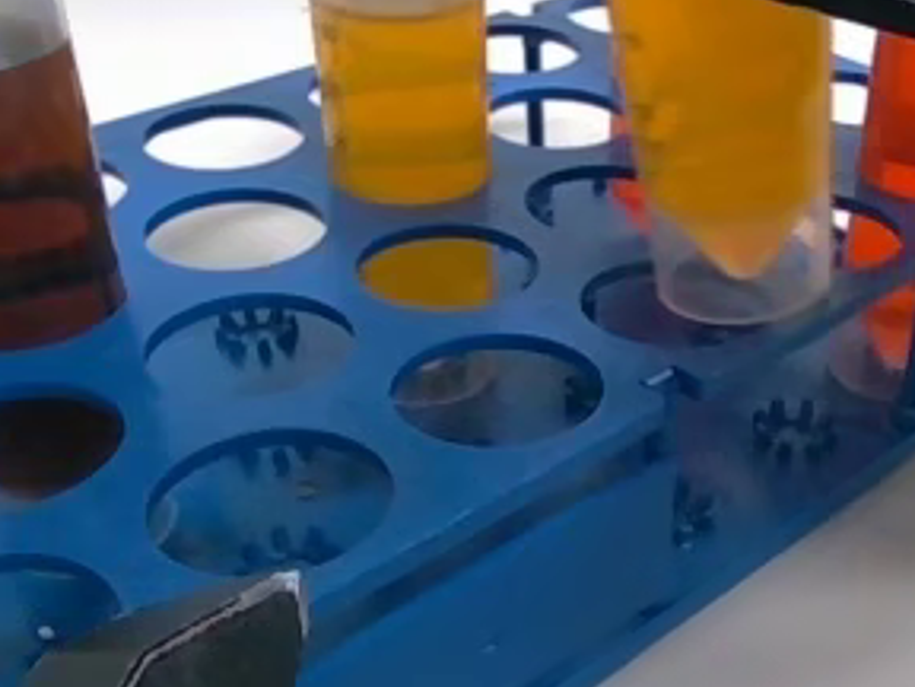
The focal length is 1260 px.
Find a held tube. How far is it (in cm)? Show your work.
Position in the image: (703, 93)
Edge pixels: (624, 99), (827, 65)
Apparent size = √((827 - 624)² + (99 - 65)²) = 206 px
Physical size ≈ 2.8 cm
Depth = focal length × physical size / apparent size = 1260 × 2.8 / 206 = 17.1 cm
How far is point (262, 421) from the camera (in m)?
0.158
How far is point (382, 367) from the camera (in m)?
0.168
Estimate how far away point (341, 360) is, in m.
0.173
